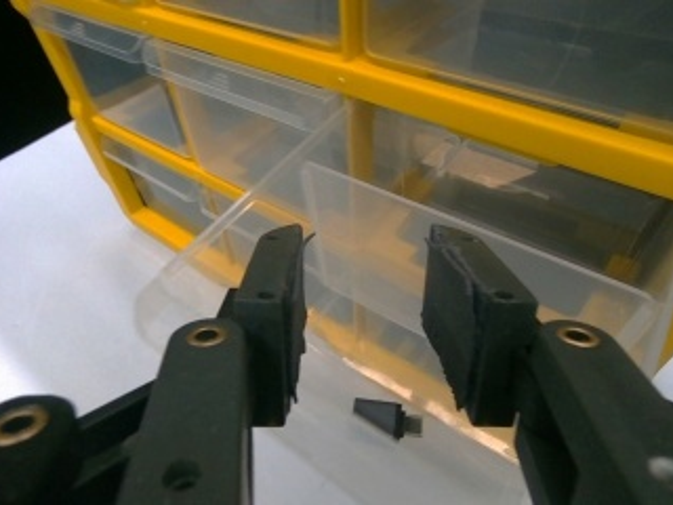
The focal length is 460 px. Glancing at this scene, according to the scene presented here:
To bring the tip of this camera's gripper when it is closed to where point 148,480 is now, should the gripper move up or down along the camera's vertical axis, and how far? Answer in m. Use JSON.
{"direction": "down", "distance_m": 0.017}

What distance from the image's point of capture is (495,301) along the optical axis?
0.076 metres

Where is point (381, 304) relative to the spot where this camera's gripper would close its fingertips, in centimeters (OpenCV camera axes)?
(1.2, 1.5, 7.8)

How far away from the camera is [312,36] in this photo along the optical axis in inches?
6.71

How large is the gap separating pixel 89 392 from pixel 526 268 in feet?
1.031

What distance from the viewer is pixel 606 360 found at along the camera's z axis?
0.067 m

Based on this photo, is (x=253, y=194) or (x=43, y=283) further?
(x=43, y=283)

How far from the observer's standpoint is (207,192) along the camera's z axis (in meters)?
0.296

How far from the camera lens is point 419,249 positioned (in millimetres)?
155

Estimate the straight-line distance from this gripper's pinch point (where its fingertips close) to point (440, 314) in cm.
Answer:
2.2

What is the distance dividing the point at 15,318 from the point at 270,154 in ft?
0.940

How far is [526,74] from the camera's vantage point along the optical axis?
134 mm

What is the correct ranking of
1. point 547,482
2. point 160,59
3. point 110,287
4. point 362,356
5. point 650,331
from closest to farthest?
point 547,482
point 650,331
point 160,59
point 362,356
point 110,287

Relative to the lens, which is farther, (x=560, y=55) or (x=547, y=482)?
(x=560, y=55)

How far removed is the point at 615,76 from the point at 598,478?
109 mm

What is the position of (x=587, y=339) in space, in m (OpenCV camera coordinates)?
(0.039, 0.014, 0.072)

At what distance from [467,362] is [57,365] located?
34.7 cm

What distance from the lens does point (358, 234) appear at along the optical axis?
0.554 feet

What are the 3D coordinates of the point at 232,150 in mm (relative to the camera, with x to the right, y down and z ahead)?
(-57, -56, 249)

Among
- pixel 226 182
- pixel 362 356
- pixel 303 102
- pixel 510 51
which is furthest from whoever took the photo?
pixel 362 356

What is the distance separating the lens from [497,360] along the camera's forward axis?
0.263ft

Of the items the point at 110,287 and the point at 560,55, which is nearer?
the point at 560,55

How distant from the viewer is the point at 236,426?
5.5 centimetres

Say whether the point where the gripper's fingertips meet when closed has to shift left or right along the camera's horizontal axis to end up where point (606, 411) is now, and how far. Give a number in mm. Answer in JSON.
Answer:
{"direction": "right", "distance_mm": 27}

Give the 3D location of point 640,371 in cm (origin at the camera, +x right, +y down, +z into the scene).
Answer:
(4.3, 1.7, 6.5)

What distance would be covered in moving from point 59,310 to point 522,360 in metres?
0.392
